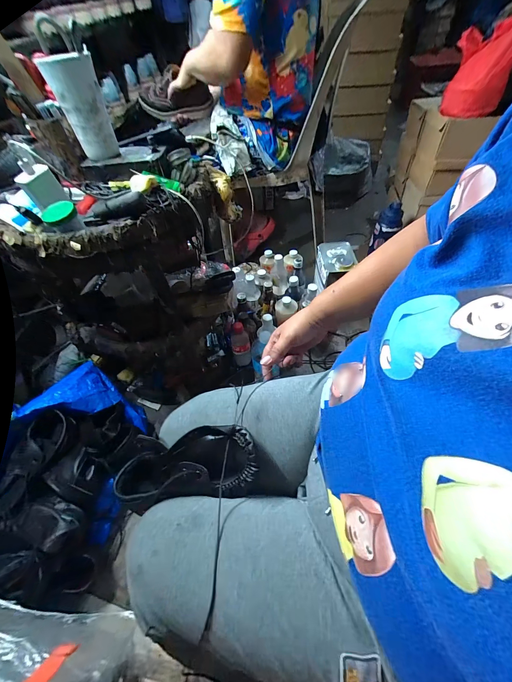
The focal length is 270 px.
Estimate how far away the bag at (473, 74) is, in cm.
73.9
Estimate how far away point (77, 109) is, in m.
0.444
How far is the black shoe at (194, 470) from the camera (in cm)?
35.5
